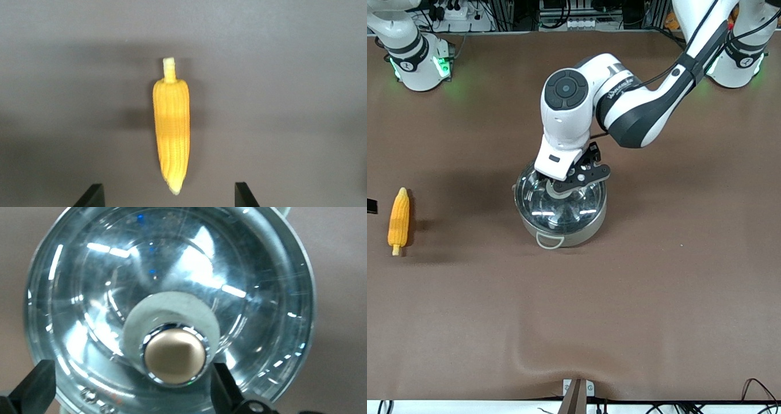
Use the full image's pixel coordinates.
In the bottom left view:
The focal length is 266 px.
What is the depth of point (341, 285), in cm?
35.1
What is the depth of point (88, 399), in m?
0.230
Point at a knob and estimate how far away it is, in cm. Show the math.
Pixel: (177, 352)
Opposite edges: (144, 374), (197, 298)
Apparent size = √((197 - 144)² + (374 - 298)²) = 93 px
Actual size ≈ 6.0 cm
Distance = focal length · actual size / apparent size = 266 · 6.0 / 93 = 17.2 cm
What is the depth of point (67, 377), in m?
0.233
